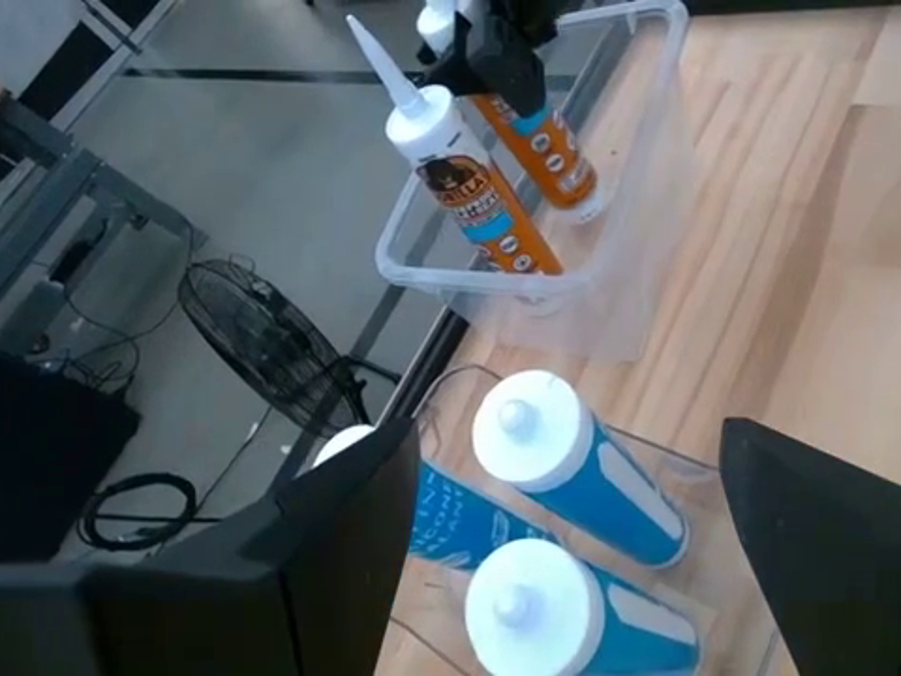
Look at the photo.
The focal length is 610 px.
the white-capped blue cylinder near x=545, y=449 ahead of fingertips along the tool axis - 4.3 inches
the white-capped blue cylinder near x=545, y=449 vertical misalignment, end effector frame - down: 2.5 inches
